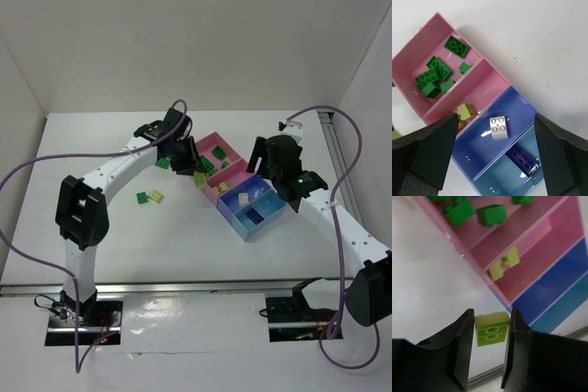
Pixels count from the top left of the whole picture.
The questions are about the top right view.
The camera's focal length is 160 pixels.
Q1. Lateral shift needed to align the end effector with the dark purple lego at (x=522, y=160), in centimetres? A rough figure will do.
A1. 5 cm to the right

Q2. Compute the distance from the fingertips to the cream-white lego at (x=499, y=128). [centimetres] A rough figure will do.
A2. About 18 cm

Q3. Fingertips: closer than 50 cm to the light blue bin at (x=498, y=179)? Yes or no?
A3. Yes

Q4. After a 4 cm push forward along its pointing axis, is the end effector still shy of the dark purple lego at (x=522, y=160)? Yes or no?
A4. No

